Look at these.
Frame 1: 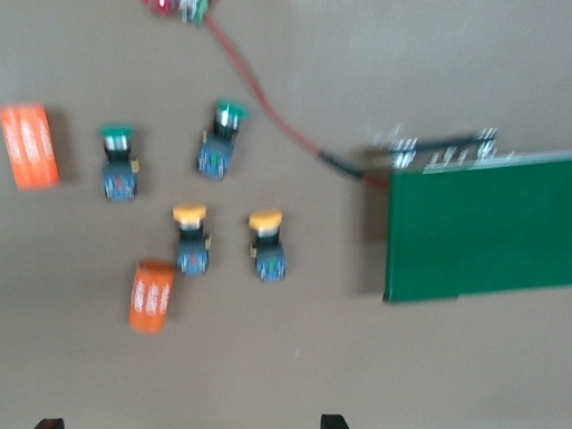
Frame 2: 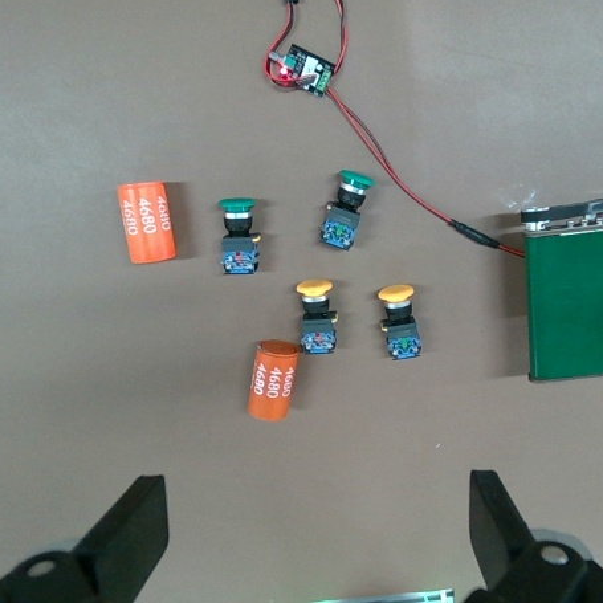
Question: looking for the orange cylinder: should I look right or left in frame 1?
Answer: Left.

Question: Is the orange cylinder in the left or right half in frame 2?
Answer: Left.

